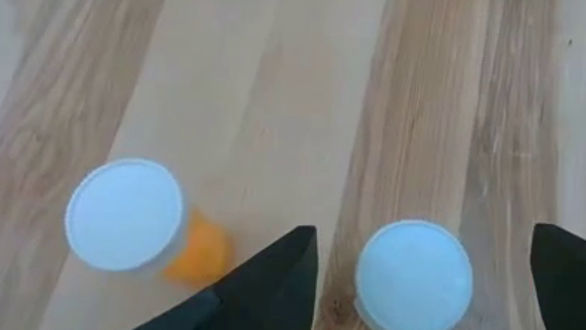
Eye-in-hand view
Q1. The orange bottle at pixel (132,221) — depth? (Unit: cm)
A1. 11.4 cm.

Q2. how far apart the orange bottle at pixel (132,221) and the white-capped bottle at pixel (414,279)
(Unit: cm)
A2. 6.4 cm.

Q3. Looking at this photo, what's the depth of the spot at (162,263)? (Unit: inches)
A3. 4.5 in.

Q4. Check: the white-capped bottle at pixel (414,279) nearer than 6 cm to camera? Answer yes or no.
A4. No.

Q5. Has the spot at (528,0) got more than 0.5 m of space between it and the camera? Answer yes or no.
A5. No.

